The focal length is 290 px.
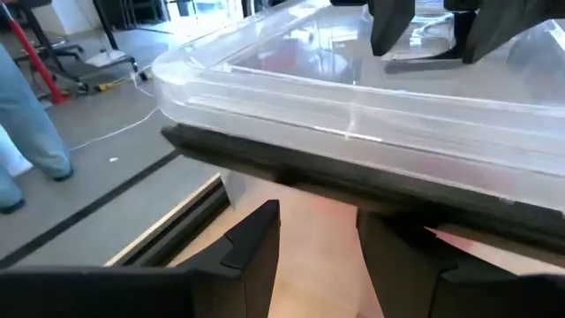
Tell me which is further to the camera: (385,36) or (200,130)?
(385,36)

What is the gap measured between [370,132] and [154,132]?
1910 mm

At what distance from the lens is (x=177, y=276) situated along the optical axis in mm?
35

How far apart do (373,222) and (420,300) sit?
27 millimetres

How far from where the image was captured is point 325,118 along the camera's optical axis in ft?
0.28

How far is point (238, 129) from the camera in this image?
9.5cm

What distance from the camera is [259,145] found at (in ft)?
0.30

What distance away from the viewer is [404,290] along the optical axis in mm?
68

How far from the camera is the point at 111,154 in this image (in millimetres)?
1601

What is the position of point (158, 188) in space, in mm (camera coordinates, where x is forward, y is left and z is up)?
(1352, 601, -126)

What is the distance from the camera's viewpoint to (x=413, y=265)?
0.207ft

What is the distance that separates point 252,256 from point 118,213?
138.8 cm

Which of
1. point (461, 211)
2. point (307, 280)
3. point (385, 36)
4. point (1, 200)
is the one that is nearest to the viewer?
point (461, 211)

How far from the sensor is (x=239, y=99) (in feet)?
0.31

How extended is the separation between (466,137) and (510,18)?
111mm

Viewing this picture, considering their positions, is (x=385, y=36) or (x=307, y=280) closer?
(x=385, y=36)

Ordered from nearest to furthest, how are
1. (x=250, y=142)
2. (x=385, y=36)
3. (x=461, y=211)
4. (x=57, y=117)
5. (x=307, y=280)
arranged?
(x=461, y=211) < (x=250, y=142) < (x=385, y=36) < (x=307, y=280) < (x=57, y=117)

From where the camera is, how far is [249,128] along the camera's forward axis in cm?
9.3

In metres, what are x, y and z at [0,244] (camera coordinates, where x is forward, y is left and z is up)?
(1.126, 1.130, -0.327)

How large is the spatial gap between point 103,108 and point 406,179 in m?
2.47

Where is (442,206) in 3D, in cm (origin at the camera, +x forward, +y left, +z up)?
(7.1, -3.9, -1.1)

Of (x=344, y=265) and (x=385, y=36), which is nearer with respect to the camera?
(x=385, y=36)
